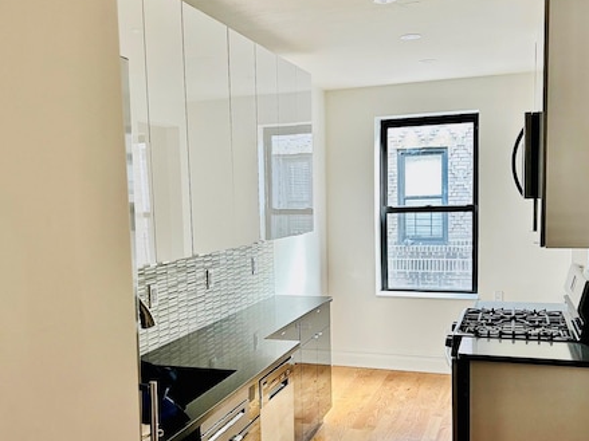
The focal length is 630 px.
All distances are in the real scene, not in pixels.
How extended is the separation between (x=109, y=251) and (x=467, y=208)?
15.7ft

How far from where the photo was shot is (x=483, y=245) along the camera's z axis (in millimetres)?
5248

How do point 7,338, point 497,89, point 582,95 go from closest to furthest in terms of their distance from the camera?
point 7,338 < point 582,95 < point 497,89

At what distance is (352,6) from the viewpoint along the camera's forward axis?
3.10 meters

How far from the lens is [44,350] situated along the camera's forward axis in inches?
30.6

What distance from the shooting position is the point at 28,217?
0.76m

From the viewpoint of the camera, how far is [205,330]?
3.38 meters

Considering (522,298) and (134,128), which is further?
(522,298)

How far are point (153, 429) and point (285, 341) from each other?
1567 millimetres

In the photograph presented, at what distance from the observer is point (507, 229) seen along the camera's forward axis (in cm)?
517

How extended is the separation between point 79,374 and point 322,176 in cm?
487

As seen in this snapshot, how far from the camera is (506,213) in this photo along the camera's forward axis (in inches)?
203

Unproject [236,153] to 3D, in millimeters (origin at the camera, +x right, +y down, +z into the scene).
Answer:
(-275, -317, 3019)

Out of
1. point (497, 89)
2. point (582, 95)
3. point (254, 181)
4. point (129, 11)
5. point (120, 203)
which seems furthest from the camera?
point (497, 89)

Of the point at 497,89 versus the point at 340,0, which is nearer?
the point at 340,0

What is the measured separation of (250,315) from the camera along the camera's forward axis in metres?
3.81

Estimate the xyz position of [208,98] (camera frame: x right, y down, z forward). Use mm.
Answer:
(-373, -526, 2761)

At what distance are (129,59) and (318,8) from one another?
1.29 m

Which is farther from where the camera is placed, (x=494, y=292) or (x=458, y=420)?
(x=494, y=292)

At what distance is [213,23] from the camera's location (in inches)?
110

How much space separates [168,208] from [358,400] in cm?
293

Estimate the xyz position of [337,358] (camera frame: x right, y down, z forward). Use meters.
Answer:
(0.39, 1.26, 5.71)

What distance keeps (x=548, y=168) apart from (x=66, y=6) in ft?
7.36
